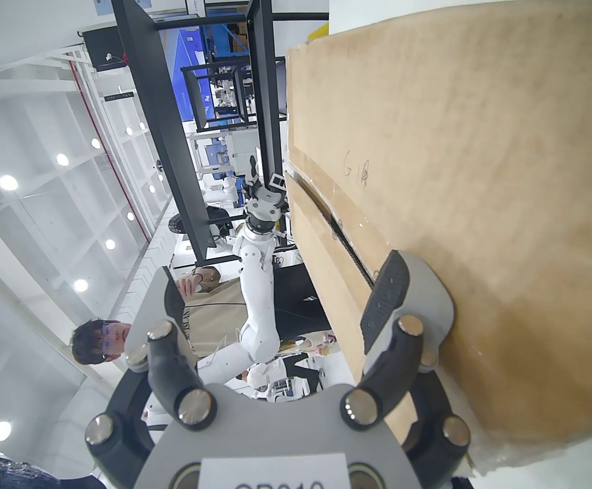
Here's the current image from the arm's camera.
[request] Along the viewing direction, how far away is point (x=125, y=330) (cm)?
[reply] 105.4 centimeters
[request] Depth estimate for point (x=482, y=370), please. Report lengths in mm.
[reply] 68 millimeters
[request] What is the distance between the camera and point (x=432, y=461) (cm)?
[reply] 5.3 centimeters
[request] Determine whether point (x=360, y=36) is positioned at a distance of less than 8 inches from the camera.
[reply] yes
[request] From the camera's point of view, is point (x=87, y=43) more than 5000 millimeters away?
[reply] no
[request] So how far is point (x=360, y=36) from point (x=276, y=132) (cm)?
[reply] 62.7 centimeters
